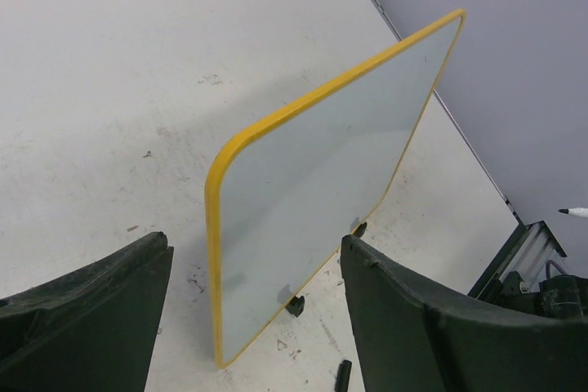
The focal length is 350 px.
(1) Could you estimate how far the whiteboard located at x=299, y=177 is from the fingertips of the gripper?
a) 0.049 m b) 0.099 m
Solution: b
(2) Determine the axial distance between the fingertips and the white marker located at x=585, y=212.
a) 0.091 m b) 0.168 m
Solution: a
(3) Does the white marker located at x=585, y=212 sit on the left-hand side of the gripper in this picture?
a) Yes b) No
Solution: b
